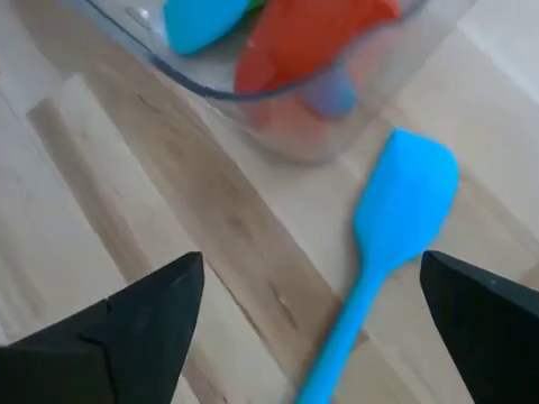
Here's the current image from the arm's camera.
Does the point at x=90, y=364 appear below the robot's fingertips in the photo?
Yes.
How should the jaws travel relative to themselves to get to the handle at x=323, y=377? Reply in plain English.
The fingertips will meet the handle at x=323, y=377 after a gripper-frame move of 8 millimeters to the right, 79 millimeters down and 32 millimeters forward.
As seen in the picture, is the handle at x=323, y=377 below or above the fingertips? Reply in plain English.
In the picture, the handle at x=323, y=377 is below the fingertips.
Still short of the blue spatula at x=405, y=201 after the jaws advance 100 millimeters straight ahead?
No.
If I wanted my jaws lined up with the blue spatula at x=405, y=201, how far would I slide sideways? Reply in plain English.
Compared with the fingertips, the blue spatula at x=405, y=201 sits off to the side by 48 millimeters to the right.
